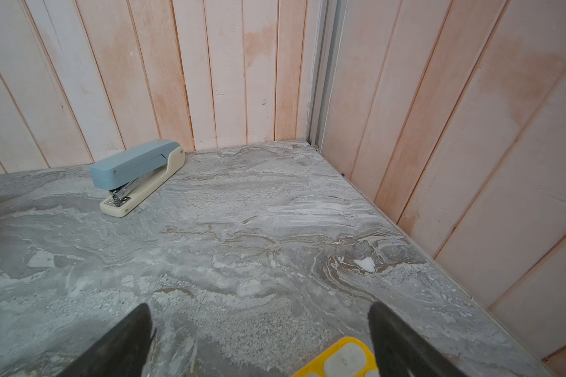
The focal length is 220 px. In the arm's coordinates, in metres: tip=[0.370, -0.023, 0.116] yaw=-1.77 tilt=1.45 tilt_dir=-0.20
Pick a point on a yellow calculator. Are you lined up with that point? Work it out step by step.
Yellow calculator: pixel (337, 368)
Where the gripper would land, going straight down: below the image
Offset right in the image: about 0.057 m
Offset up in the image: about 0.014 m
Image right, in the arm's axes = (cos(yaw), sin(yaw)) = (cos(-1.77), sin(-1.77)) = (-0.198, -0.980)
Image up, in the arm's axes = (-sin(yaw), cos(yaw)) = (0.980, -0.198)
Move = offset right * image right + offset up * image up = 0.057 * (-0.198, -0.980) + 0.014 * (0.980, -0.198) = (0.002, -0.059) m
New position = tip + move = (0.370, -0.023) + (0.002, -0.059) = (0.372, -0.082) m
Distance to move = sqrt(0.002^2 + (-0.059)^2) = 0.059 m
Lined up (within 0.02 m)? 0.059 >= 0.02, so no
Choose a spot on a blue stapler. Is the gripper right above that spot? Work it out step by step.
Blue stapler: pixel (137, 174)
Where the gripper would land, going straight down: below the image
Offset right in the image: about -0.167 m
Offset up in the image: about 0.219 m
Image right, in the arm's axes = (cos(yaw), sin(yaw)) = (cos(-1.77), sin(-1.77)) = (-0.198, -0.980)
Image up, in the arm's axes = (-sin(yaw), cos(yaw)) = (0.980, -0.198)
Move = offset right * image right + offset up * image up = -0.167 * (-0.198, -0.980) + 0.219 * (0.980, -0.198) = (0.248, 0.120) m
New position = tip + move = (0.370, -0.023) + (0.248, 0.120) = (0.618, 0.097) m
Distance to move = sqrt(0.248^2 + 0.120^2) = 0.276 m
Lined up (within 0.02 m)? 0.276 >= 0.02, so no
